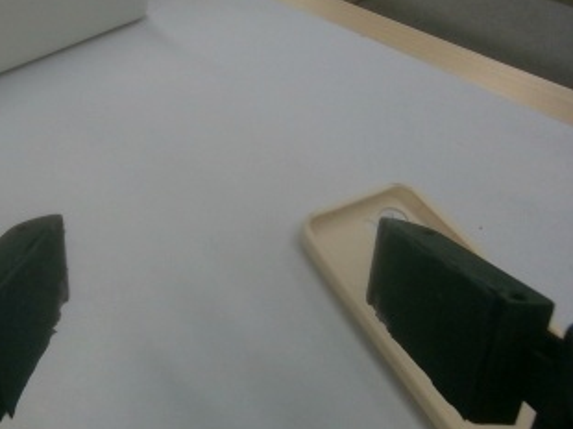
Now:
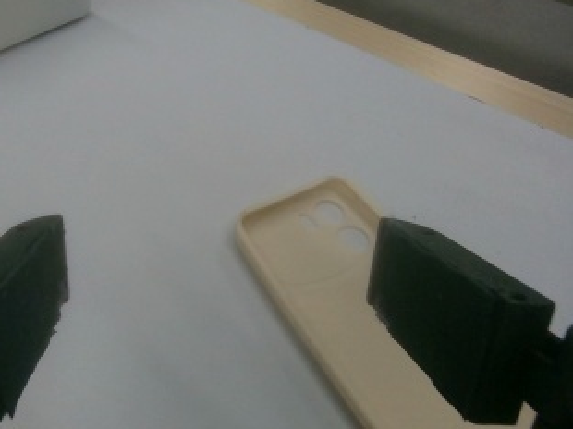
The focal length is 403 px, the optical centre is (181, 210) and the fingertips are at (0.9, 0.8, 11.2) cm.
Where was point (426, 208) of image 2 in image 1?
[491, 217]
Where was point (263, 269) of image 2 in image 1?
[333, 272]
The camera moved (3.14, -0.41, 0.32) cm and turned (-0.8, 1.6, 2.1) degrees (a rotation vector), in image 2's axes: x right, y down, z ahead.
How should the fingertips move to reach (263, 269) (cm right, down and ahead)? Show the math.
Match in image 1: (333, 272)
Lens distortion: small
Without the rotation = (333, 272) rotated by (0.8, -1.6, -2.1) degrees = (322, 260)
Disparity in x = 322 - 263 = 59 px
Pixels from centre = 322 - 181 = 141 px
Depth = (focal length * move right - pixels from centre * move ahead) / disparity = (403 * 3.14 - 141 * 0.32) / 59 = (1265.42 - 45.12) / 59 = 1220.3 / 59 = 20.7 cm
Right of the camera = (x - centre x) * depth / focal length = (263 - 181) * 20.7 / 403 = 4.2 cm
Down from the camera = (y - centre y) * depth / focal length = (269 - 210) * 20.7 / 403 = 3.0 cm
Offset = (right, down, depth) - fingertips = (4.2, 3.0, 20.7) - (0.9, 0.8, 11.2) = (3.3, 2.2, 9.5) cm
Between the fingers? no
